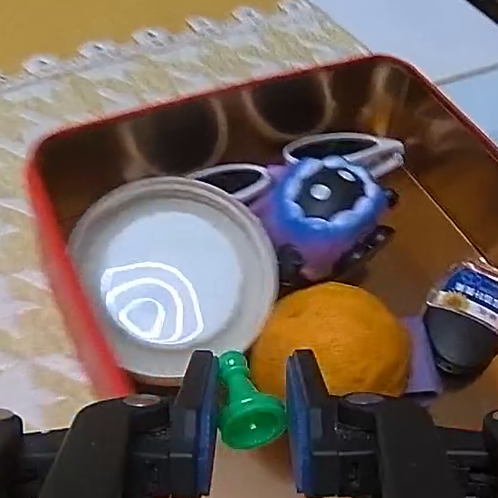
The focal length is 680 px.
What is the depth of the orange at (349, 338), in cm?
22.8
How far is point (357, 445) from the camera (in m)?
0.101
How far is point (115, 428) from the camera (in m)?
0.095
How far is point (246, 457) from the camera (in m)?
0.236
